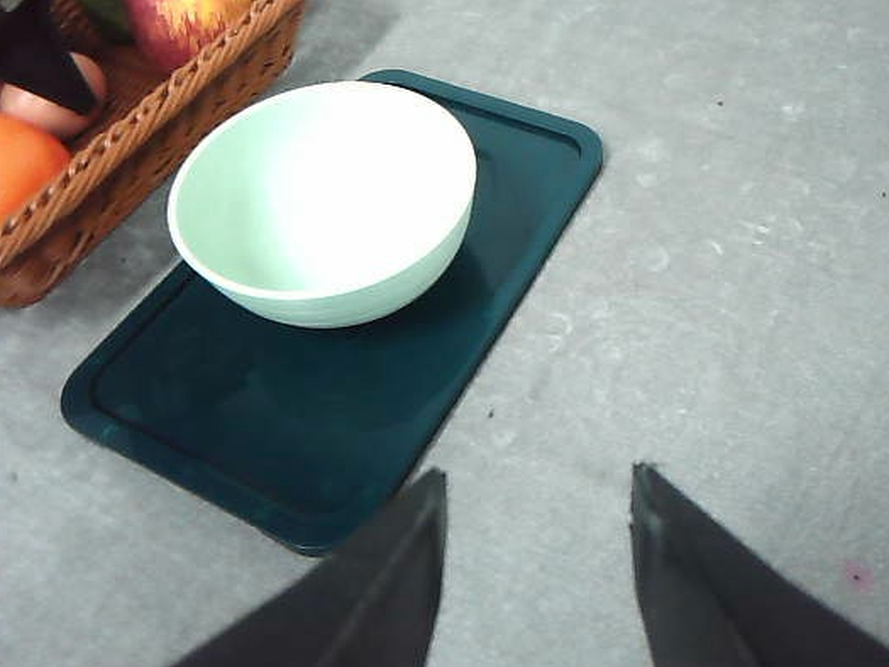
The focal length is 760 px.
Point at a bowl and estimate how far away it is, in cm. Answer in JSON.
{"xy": [320, 207], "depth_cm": 38.6}
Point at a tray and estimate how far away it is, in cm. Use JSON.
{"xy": [293, 427], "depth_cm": 33.5}
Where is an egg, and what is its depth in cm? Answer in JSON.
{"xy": [16, 102], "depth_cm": 40.3}
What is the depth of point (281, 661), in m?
0.072
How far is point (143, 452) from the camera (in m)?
0.326
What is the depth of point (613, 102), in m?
0.458
